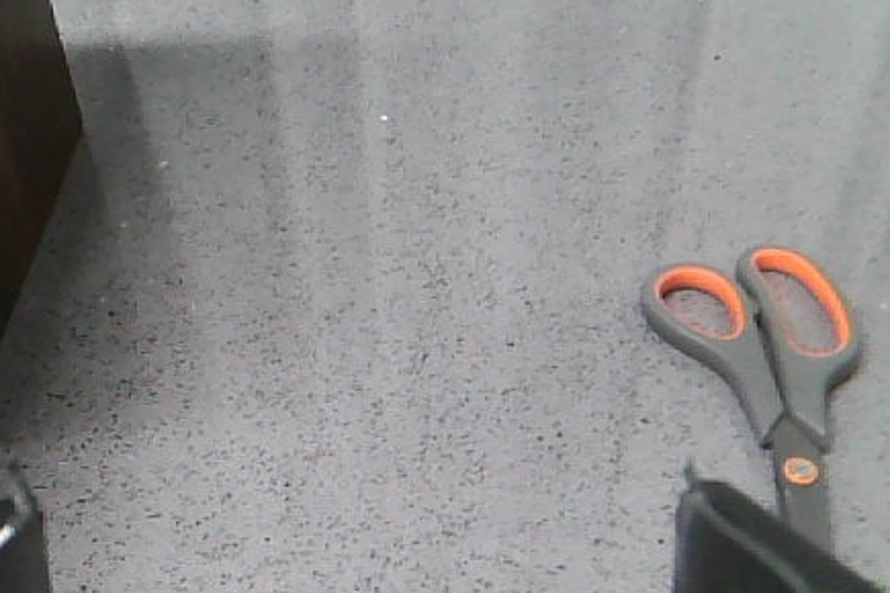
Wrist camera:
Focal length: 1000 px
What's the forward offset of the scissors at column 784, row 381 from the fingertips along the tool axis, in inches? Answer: 9.0 inches along the approach axis.
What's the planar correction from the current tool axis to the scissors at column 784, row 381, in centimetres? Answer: Shift 15.6 centimetres to the right and 9.0 centimetres down.
